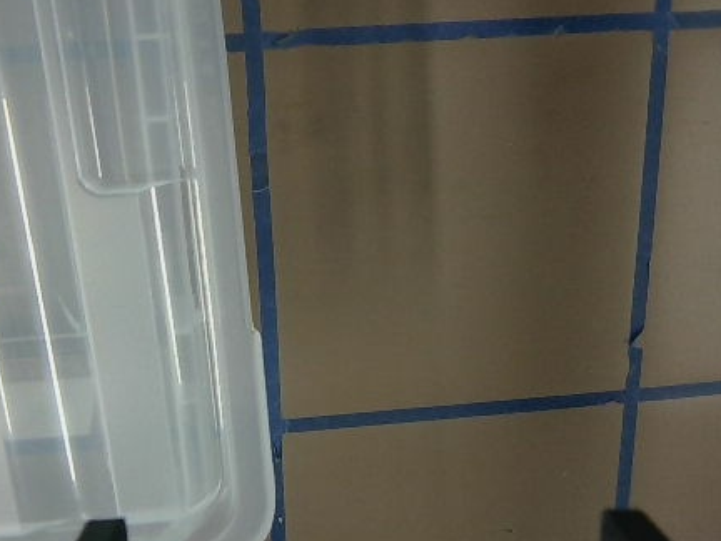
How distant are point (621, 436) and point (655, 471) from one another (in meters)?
0.040

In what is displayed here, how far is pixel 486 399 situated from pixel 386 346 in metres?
0.078

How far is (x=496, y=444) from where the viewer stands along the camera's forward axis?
527 mm

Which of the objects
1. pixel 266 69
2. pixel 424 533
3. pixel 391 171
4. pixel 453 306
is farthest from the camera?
pixel 424 533

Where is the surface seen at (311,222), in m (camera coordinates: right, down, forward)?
(-0.029, -0.028, 0.460)

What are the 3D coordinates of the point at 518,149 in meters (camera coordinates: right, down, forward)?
(0.093, -0.072, 0.468)

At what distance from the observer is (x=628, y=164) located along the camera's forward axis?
0.482 meters

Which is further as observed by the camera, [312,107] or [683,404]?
[683,404]

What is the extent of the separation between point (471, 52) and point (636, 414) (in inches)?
10.53

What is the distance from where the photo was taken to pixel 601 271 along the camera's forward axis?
501 mm

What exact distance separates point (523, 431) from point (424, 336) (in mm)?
99

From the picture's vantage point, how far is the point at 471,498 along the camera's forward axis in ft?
1.758

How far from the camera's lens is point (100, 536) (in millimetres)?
135

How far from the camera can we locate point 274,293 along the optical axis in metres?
0.470

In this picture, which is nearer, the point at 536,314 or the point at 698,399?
the point at 536,314

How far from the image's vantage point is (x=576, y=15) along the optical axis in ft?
1.477

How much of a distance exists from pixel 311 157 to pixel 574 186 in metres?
0.162

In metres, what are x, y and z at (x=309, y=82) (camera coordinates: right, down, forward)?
(-0.029, -0.106, 0.436)

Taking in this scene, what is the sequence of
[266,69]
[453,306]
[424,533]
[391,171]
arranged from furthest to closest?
[424,533]
[453,306]
[391,171]
[266,69]

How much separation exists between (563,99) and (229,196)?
0.255 metres

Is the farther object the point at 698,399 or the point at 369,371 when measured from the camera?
the point at 698,399

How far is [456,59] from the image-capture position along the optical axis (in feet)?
1.463

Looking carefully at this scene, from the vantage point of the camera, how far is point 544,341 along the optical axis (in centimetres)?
50.9
